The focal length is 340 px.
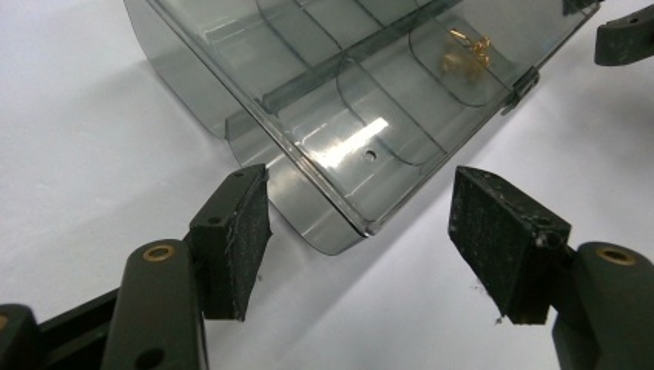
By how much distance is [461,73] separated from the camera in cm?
19.4

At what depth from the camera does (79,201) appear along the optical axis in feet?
0.387

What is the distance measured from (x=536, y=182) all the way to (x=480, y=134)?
0.040 meters

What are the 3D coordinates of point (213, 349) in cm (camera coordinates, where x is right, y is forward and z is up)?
(-3.8, 11.1, -5.5)

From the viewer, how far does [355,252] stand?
138 mm

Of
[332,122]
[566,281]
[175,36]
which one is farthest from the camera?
[332,122]

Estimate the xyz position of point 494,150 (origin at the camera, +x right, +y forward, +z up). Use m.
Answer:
(0.091, 0.182, 0.019)

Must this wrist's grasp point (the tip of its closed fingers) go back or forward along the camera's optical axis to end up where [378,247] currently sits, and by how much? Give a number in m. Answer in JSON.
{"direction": "forward", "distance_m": 0.030}

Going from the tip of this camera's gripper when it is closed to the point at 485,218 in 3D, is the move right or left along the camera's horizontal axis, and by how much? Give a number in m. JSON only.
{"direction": "right", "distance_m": 0.028}

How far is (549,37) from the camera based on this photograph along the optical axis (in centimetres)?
18.8

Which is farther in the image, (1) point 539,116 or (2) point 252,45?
(1) point 539,116

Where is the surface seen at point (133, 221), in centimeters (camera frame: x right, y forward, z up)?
(-7.0, 12.0, -1.3)

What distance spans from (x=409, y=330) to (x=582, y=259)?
0.275 ft

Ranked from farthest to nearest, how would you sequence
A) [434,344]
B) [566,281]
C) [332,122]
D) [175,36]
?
1. [332,122]
2. [434,344]
3. [175,36]
4. [566,281]

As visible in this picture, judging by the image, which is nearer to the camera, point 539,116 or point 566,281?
point 566,281

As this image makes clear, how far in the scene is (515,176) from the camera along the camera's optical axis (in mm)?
180

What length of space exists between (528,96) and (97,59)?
233 millimetres

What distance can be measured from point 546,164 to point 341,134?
0.124 metres

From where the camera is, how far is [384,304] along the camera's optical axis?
13.3 centimetres

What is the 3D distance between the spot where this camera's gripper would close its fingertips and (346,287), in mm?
43

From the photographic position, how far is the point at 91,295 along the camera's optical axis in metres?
0.108

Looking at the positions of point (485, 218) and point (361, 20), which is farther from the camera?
point (361, 20)

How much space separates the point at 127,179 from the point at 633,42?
22.2cm

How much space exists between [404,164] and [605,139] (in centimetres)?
15.1

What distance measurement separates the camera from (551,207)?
178 millimetres

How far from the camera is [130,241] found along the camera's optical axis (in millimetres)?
117

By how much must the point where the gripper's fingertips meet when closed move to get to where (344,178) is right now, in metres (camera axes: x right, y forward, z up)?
(-0.002, 0.037, 0.005)
